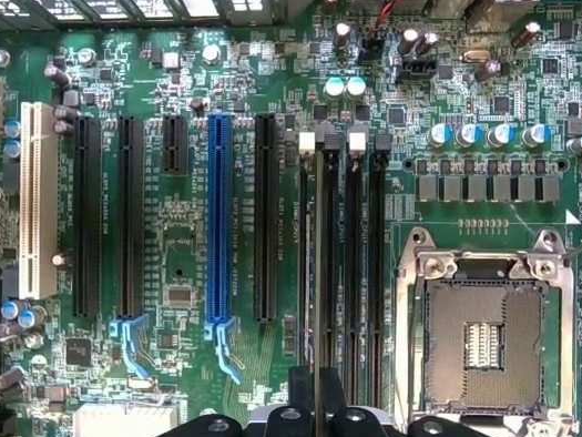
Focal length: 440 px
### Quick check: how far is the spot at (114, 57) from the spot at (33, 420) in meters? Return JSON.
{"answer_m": 0.175}

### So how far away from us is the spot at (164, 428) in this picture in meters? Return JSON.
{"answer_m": 0.193}

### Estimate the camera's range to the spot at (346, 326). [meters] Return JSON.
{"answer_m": 0.194}

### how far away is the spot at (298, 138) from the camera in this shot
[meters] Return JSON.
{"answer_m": 0.197}

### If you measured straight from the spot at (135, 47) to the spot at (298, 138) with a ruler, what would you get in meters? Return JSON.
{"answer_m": 0.087}

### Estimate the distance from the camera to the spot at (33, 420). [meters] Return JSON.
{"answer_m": 0.200}

